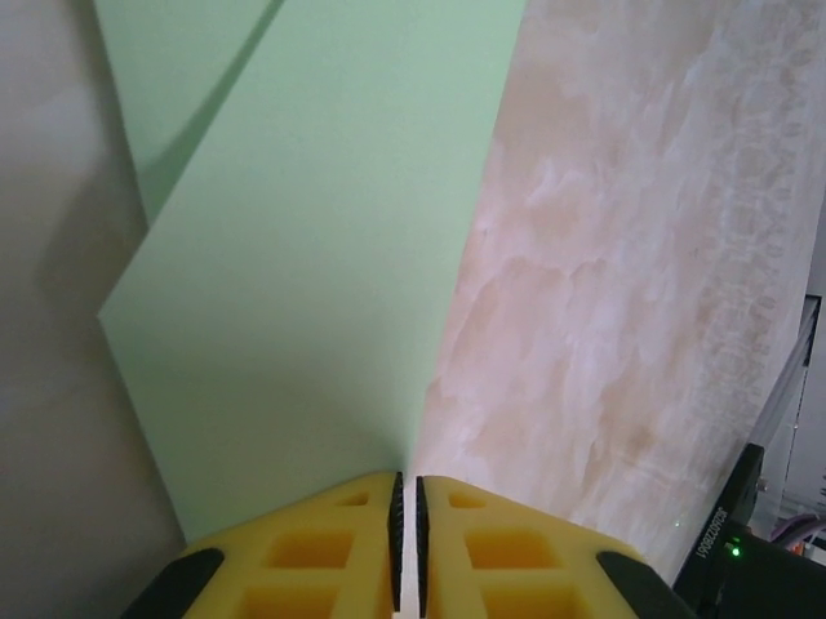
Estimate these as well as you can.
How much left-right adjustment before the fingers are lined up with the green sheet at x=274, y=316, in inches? Roughly 0.7 inches left.
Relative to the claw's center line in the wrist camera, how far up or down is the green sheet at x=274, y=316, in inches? Shift 1.6 inches up to line up.
